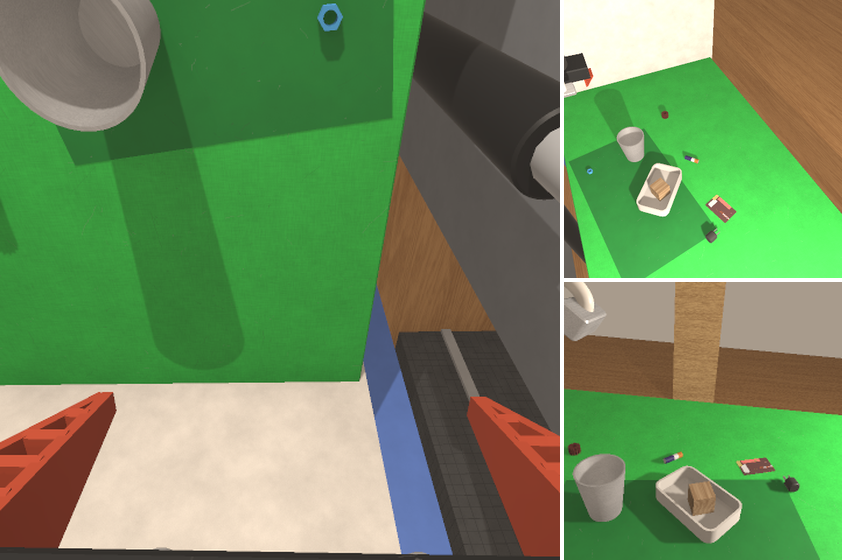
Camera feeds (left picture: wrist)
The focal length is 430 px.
forward end effector travel left to the nut (cm)	27
move to the cup in tool frame (cm; positive means left and down and forward)	16, -11, 25
the nut left-right relation to gripper	right
